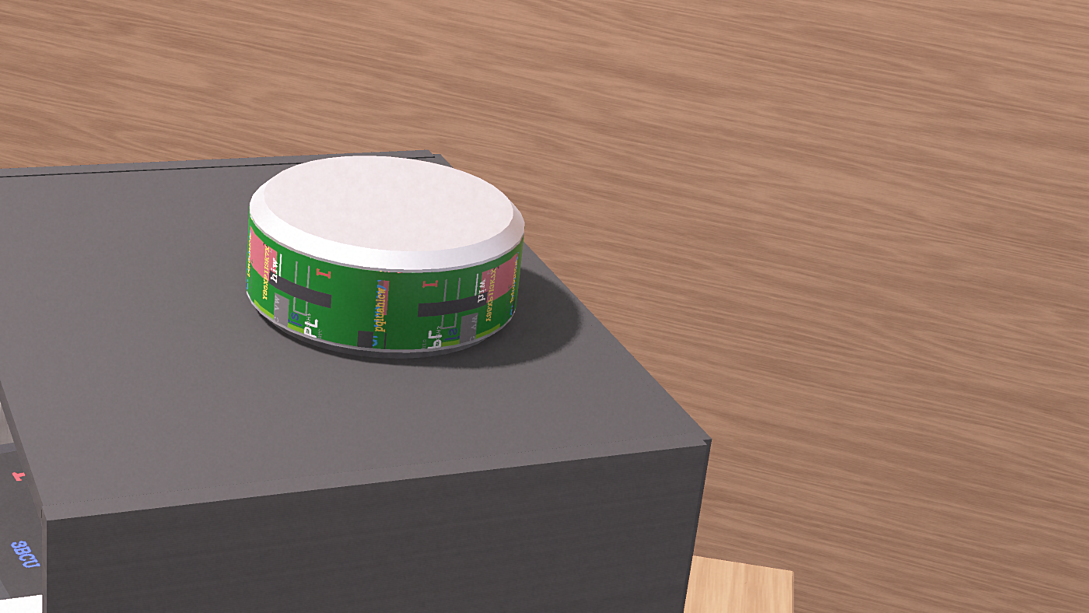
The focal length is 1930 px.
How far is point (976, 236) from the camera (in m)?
2.444
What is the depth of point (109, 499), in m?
0.487
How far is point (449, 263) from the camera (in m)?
0.566
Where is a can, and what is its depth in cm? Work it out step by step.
Pixel: (383, 256)
Edges: (247, 245), (519, 268)
Apparent size = sqrt((519 - 247)^2 + (268 - 245)^2) = 273 px
Actual size ≈ 8.3 cm
Depth = focal length * actual size / apparent size = 1930 * 8.3 / 273 = 58.7 cm
